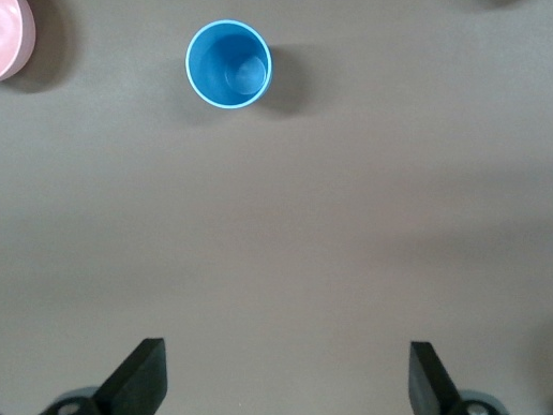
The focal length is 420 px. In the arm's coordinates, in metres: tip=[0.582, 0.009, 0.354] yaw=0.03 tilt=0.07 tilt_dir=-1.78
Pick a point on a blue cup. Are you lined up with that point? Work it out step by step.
Blue cup: pixel (228, 64)
Where the gripper would land: (312, 194)
Offset right in the picture ≈ -0.092 m
Offset up in the picture ≈ 0.154 m
Picture right, in the arm's axes = (cos(yaw), sin(yaw)) = (cos(0.03), sin(0.03)) = (1.000, 0.030)
Picture up, in the arm's axes = (-sin(yaw), cos(yaw)) = (-0.030, 1.000)
Move = offset right × picture right + offset up × picture up = -0.092 × (1.000, 0.030) + 0.154 × (-0.030, 1.000) = (-0.097, 0.151) m
Goal = tip + move = (0.582, 0.009) + (-0.097, 0.151) = (0.485, 0.160) m
Distance to move = √((-0.097)² + 0.151²) = 0.179 m
Lined up (within 0.02 m)? 0.179 ≥ 0.02, so no
